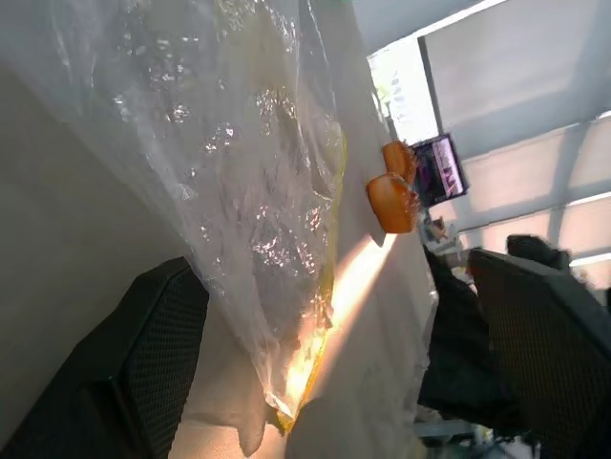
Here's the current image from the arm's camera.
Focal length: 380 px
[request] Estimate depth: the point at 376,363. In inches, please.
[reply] 11.0in
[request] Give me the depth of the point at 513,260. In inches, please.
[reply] 3.5in
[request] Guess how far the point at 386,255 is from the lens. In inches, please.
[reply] 17.1in
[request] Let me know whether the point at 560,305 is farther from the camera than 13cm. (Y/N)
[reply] N
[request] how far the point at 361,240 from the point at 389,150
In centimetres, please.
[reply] 26.8cm
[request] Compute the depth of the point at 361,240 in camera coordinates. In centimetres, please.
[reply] 34.3cm
